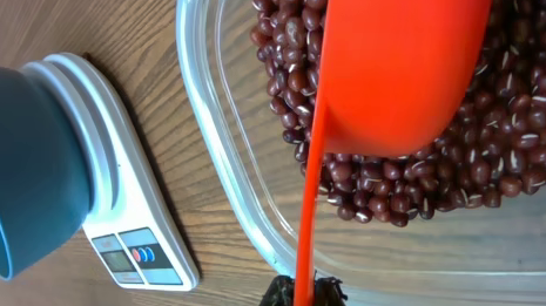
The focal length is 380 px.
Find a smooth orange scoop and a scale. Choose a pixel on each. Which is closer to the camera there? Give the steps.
Smooth orange scoop: pixel (410, 0), depth ≈ 8.4 cm
Scale: pixel (133, 235), depth ≈ 31.9 cm
Comparison: 8.4 < 31.9
Answer: smooth orange scoop
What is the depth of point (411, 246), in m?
0.181
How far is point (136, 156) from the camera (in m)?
0.290
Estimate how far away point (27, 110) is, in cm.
25.1
